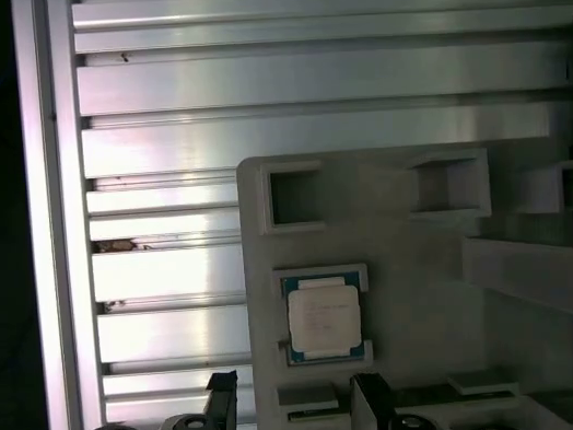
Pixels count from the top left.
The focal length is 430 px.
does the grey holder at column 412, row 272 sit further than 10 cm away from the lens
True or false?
true

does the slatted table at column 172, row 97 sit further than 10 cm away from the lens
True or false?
true

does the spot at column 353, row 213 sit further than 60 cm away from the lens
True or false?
false

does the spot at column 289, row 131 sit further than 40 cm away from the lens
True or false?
false

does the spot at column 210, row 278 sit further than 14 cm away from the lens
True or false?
true

